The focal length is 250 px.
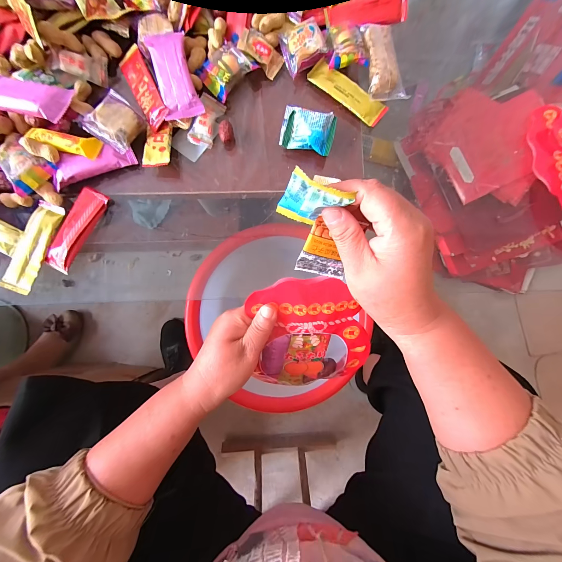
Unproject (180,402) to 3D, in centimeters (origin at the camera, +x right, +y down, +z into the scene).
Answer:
(-9.5, 11.5, 23.9)

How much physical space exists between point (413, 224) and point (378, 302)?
6.3 centimetres

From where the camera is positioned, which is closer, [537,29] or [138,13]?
[138,13]

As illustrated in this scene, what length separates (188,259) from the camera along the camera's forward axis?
759 millimetres

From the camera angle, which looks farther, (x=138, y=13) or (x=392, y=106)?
(x=392, y=106)

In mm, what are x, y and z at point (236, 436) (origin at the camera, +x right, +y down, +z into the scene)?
(-129, 455, 734)

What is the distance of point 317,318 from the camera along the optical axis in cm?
26.6

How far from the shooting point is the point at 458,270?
0.72 m

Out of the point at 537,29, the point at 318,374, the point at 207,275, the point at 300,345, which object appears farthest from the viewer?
the point at 537,29

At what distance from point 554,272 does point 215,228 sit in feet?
3.21

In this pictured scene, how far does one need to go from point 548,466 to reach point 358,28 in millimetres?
467

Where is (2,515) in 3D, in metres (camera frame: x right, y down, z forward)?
(-0.225, 0.189, 0.202)

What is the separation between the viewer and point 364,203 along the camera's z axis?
0.18 metres

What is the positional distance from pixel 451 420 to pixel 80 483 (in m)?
0.32

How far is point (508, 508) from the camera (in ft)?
0.61

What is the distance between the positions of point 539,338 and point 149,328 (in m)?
1.18

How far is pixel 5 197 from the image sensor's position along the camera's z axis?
0.924 feet

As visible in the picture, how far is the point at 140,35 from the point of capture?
0.29 m

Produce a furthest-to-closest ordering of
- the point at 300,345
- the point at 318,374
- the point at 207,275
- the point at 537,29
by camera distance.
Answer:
the point at 537,29
the point at 207,275
the point at 318,374
the point at 300,345

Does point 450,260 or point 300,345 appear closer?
point 300,345

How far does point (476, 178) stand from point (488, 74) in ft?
1.39

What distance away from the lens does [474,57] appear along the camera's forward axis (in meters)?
0.78

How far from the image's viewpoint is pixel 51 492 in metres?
0.21
